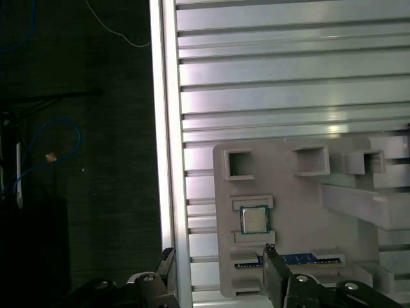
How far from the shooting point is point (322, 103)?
0.357 meters

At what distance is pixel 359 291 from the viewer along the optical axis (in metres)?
0.094

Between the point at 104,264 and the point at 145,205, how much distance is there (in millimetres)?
347

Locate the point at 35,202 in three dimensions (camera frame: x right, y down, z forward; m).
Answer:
(-0.814, 0.220, 1.202)

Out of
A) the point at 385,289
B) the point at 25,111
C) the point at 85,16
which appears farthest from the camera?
the point at 85,16

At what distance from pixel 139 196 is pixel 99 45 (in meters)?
0.775

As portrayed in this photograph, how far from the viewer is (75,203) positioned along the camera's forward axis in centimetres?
122.5

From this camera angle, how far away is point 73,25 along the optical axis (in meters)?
1.264

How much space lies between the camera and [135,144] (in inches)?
48.58

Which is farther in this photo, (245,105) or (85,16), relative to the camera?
(85,16)

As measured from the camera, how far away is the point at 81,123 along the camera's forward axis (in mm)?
1243

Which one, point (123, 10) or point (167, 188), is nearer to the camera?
point (167, 188)

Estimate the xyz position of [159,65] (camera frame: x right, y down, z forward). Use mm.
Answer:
(-65, -131, 362)

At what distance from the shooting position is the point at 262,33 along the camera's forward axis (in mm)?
363

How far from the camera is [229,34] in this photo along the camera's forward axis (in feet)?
1.192

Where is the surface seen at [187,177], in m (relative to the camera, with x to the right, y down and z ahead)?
(-0.025, 0.028, 0.358)

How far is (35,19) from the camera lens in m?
1.273

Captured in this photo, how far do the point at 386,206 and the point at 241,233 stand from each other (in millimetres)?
176

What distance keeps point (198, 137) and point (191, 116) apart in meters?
0.031

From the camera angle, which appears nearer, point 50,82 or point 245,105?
point 245,105

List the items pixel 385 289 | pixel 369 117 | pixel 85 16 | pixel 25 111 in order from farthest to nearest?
pixel 85 16, pixel 25 111, pixel 369 117, pixel 385 289

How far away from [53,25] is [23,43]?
17.9 cm

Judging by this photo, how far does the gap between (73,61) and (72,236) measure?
861 mm
